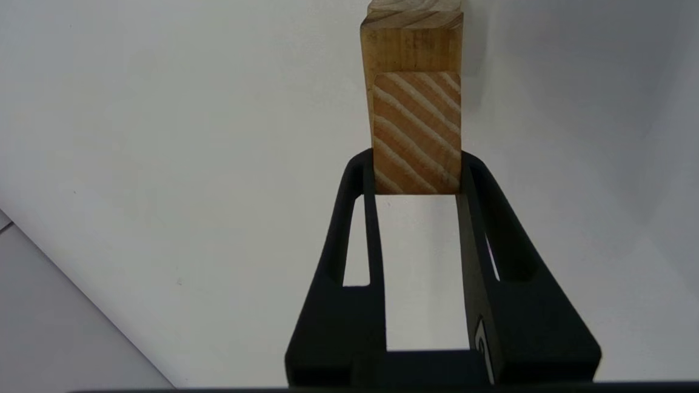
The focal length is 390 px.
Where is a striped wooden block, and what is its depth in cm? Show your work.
Position in the image: (417, 96)
Edge pixels: (416, 71), (416, 193)
Apparent size = 193 − 71 = 122 px
Real size ≈ 3.3 cm
Depth = focal length × real size / apparent size = 390 × 3.3 / 122 = 10.5 cm
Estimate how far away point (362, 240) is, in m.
0.242
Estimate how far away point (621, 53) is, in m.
0.137
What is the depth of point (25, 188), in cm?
30.7
